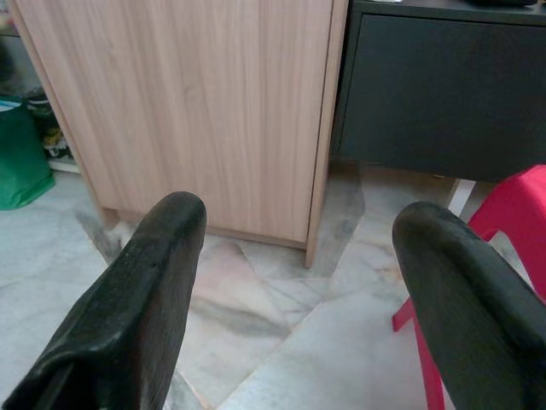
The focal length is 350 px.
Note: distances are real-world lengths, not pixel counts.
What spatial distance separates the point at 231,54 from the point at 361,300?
60.9cm

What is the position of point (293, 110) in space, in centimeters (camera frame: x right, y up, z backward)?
(3.0, 16.9, -61.9)

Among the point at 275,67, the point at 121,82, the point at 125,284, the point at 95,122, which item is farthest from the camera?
the point at 95,122

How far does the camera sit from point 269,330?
0.764 m

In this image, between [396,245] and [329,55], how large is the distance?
50.9 centimetres

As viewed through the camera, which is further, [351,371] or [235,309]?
[235,309]

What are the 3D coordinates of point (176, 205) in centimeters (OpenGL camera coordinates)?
(-2.8, 0.0, -9.6)

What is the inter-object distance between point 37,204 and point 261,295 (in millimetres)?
766

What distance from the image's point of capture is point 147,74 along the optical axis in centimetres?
63.7

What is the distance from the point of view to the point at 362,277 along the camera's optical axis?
0.883 meters

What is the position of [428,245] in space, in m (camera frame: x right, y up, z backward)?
(0.037, -0.010, -0.083)

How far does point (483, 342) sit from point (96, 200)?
0.983 meters

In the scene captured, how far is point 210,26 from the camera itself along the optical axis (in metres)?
0.556

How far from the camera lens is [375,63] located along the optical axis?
0.696 metres

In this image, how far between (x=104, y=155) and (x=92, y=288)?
830mm

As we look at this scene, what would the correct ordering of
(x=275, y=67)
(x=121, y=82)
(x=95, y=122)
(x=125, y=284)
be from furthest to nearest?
1. (x=95, y=122)
2. (x=121, y=82)
3. (x=275, y=67)
4. (x=125, y=284)

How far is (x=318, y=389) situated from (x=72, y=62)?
0.784m

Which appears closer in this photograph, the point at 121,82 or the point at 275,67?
the point at 275,67

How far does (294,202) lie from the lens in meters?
0.761

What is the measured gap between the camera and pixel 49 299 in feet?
2.654

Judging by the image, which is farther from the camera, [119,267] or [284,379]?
[284,379]

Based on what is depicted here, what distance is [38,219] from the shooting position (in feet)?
3.308

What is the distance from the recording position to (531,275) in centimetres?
38.5
